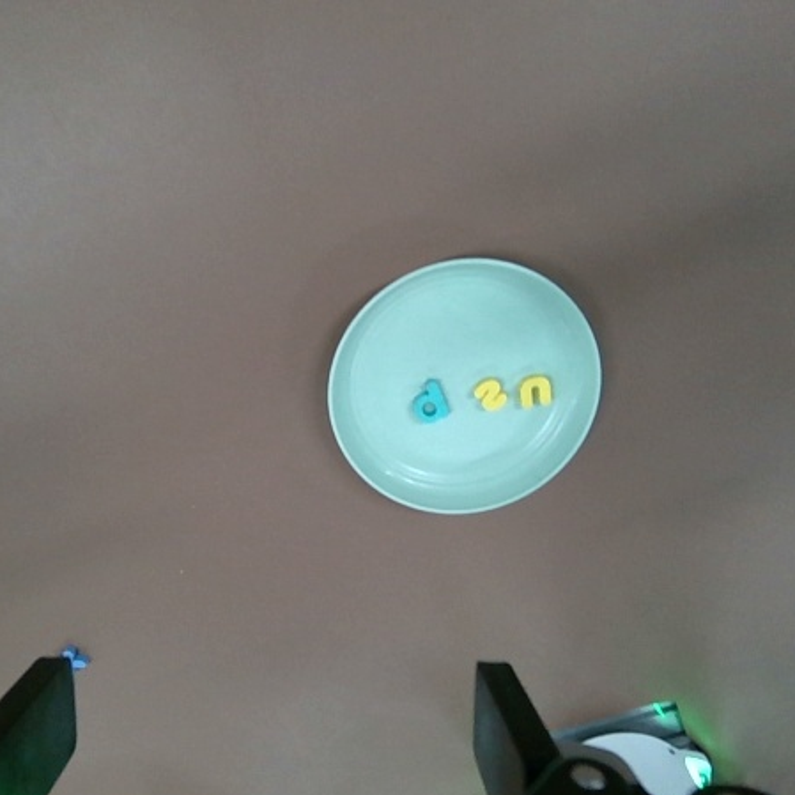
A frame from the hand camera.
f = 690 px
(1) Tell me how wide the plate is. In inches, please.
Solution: I'd put it at 7.8 inches.
